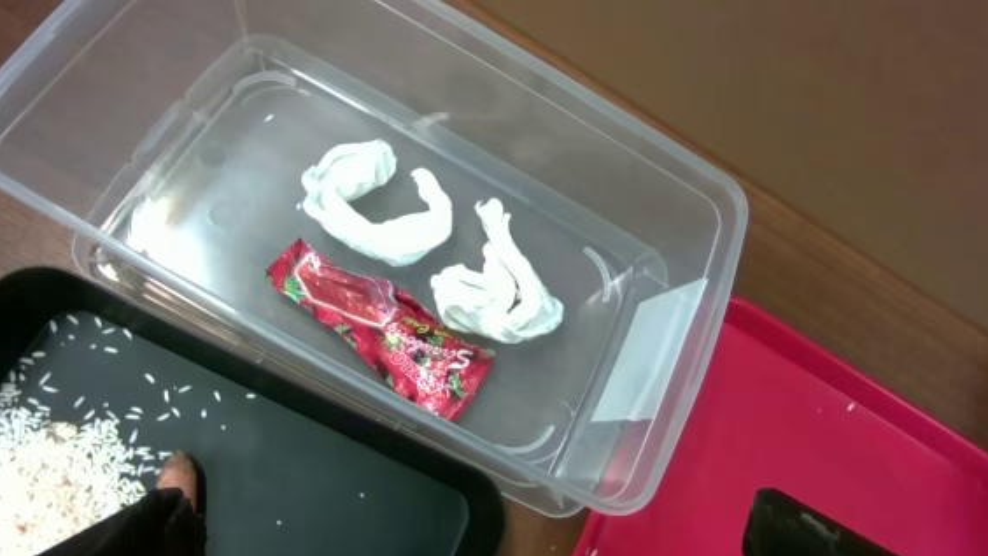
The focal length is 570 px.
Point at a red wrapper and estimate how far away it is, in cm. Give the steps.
Pixel: (424, 360)
Opposite edges: (281, 256), (474, 393)
Size in pixels = √((474 - 281)² + (393 - 256)²) = 237 px
Physical size ≈ 13.4 cm
Depth = focal length · physical size / size in pixels = 570 · 13.4 / 237 = 32.2 cm
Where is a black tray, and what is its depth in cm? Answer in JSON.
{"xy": [358, 523], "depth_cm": 30.6}
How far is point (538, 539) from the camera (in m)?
0.33
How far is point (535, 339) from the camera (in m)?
0.35
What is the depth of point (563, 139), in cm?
32.7
